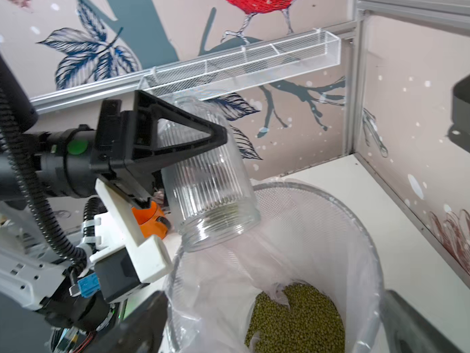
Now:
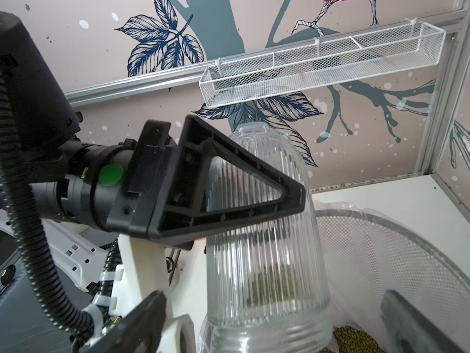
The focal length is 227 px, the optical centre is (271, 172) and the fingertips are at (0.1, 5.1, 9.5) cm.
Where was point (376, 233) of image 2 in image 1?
[296, 196]
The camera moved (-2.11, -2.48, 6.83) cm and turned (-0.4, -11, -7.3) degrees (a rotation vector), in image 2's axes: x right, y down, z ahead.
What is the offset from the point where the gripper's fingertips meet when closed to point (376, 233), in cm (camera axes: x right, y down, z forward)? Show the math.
Same point in image 1: (296, 196)
Lens distortion: small
With the camera's turn undone = (296, 196) rotated by (0.4, 11, 7.3) degrees = (338, 201)
Shift in x = 338 - 376 = -38 px
Pixels from centre = 338 - 271 = 67 px
Depth = (focal length * move right - pixels from centre * move ahead) / shift = (227 * (-2.11) - 67 * 6.83) / (-38) = (-478.97 - 457.61) / (-38) = -936.58 / (-38) = 24.6 cm
Right of the camera: about 11.4 cm
Down from the camera: about 6.2 cm
Offset = (right, down, depth) - fingertips = (11.4, 6.2, 24.6) - (0.1, 5.1, 9.5) = (11.3, 1.1, 15.1) cm
If I closed now, would that point be between the fingertips? no
